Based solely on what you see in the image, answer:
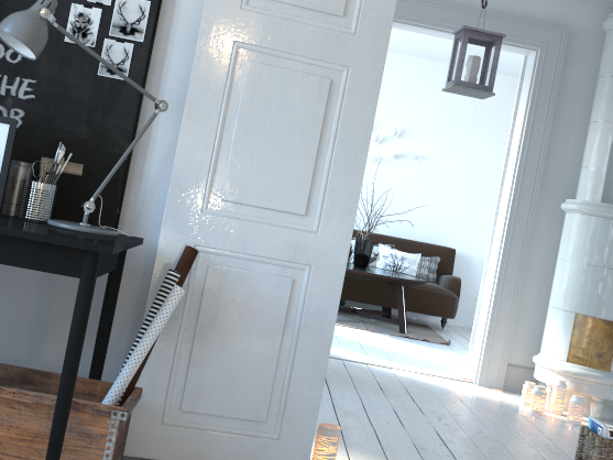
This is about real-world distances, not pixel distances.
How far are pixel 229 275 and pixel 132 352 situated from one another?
44cm

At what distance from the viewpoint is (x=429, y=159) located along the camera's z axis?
10.6 m

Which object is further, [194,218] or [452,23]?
[452,23]

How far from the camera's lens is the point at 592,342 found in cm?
607

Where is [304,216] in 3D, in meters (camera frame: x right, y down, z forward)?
(-0.01, -0.05, 3.45)

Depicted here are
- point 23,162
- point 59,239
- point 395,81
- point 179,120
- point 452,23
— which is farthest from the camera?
point 395,81

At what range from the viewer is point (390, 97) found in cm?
1056

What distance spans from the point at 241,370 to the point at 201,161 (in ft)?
2.43

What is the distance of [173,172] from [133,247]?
32 centimetres

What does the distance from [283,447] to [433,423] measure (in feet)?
5.73

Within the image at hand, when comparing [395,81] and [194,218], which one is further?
[395,81]

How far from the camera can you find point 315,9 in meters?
3.41

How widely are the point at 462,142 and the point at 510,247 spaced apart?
417 cm

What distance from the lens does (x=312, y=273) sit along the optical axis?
346 centimetres

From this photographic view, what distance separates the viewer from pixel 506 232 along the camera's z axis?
6588mm

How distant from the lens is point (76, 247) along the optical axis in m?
2.75

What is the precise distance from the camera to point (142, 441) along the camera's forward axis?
11.1ft

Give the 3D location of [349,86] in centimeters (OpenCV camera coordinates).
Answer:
(15, -51, 345)

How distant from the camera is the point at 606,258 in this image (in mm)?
6060

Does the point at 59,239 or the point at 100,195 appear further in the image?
the point at 100,195

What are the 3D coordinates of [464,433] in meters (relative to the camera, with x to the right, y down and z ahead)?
(0.80, 1.02, 4.94)

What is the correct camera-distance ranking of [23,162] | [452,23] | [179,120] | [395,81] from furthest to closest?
[395,81], [452,23], [179,120], [23,162]

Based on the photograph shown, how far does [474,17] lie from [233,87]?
3570mm
